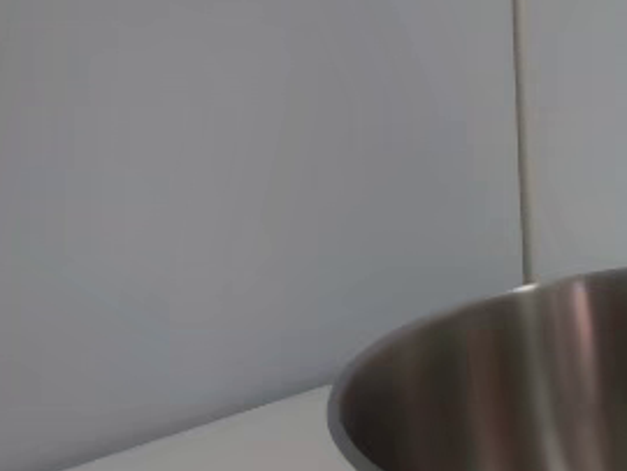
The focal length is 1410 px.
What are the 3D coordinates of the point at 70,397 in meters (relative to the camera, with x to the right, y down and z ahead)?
(-0.091, 0.061, 0.547)

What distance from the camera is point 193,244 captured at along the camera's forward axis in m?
0.57

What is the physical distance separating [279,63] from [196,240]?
0.08 metres

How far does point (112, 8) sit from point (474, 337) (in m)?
0.24

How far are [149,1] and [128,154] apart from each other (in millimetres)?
59

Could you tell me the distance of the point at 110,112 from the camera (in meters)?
0.54

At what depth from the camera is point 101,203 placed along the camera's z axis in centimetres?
54.4

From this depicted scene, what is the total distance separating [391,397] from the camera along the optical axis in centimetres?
32.6

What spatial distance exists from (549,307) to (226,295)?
23.2 centimetres

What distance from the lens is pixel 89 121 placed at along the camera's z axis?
1.762 ft

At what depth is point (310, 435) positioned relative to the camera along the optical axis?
0.55m

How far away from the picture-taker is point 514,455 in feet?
1.18

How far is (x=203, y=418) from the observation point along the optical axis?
586mm

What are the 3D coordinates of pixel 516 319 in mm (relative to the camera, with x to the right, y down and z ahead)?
(53, 22, 369)

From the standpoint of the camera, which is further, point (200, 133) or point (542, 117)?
point (542, 117)

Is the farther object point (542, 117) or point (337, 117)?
point (542, 117)

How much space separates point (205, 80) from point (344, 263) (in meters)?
0.11

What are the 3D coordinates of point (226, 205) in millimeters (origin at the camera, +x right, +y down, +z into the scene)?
(-35, -12, 579)

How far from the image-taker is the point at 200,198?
0.57m

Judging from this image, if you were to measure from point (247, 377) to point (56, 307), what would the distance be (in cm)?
9.5
